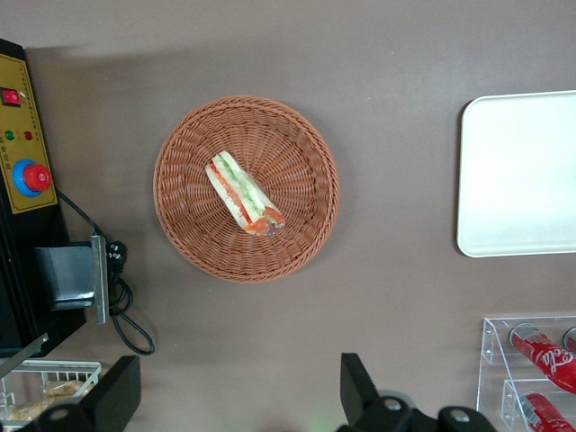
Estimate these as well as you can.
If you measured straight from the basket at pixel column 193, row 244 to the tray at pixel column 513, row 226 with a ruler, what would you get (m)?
0.540 meters.
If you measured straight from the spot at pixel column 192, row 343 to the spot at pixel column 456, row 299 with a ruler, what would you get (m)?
0.491 meters.
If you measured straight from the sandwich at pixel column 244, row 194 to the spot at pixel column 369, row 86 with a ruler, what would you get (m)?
0.265 meters.
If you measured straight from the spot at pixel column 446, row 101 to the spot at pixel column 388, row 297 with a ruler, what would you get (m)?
0.344 meters.
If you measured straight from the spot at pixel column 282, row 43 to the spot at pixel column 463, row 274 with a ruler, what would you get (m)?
0.496 meters.
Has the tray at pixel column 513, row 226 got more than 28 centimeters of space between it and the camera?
Yes.
